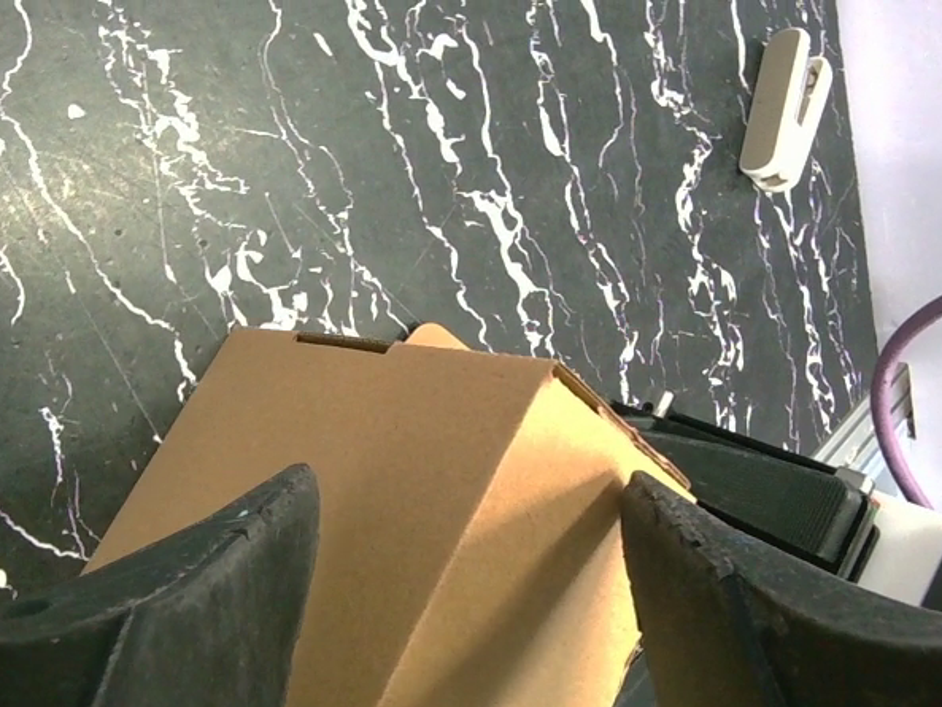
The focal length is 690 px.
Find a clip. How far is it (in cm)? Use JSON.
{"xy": [795, 75], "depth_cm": 46.4}
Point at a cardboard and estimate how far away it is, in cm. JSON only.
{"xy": [467, 639], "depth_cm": 13.1}
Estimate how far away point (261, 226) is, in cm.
27.7
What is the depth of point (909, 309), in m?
0.65
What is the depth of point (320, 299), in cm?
29.7
